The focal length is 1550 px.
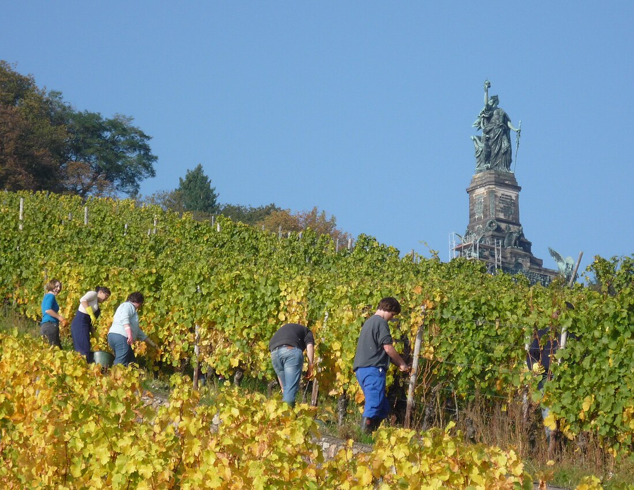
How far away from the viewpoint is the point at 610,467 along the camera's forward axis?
1378cm

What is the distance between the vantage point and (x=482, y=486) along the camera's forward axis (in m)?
6.01

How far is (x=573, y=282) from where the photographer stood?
43.6 m

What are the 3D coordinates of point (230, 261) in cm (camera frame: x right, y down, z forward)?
(-156, 30, 2816)

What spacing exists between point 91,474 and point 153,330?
15.0 metres

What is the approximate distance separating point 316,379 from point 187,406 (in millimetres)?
9938

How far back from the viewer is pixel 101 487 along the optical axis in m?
7.64

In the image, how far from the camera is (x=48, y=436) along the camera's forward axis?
332 inches

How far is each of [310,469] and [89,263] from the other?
2324 cm

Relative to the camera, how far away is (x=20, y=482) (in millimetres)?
8969

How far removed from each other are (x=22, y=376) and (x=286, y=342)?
13.6 ft

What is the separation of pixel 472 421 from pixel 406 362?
1157 mm

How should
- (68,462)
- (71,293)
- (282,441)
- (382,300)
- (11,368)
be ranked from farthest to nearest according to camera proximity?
(71,293) → (382,300) → (11,368) → (68,462) → (282,441)

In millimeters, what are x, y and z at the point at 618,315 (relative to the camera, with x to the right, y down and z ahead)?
(2770, 650, 14273)

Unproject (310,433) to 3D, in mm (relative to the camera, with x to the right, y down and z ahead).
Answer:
(-32, 900, 7395)

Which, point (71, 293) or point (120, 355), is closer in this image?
point (120, 355)

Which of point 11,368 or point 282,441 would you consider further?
point 11,368

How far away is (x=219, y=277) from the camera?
70.8 ft

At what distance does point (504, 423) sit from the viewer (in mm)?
15578

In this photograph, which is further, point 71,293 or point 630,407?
point 71,293

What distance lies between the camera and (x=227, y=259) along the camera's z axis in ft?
98.3

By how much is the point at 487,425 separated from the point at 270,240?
3130cm

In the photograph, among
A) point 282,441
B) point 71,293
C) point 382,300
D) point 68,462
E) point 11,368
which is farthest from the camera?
point 71,293
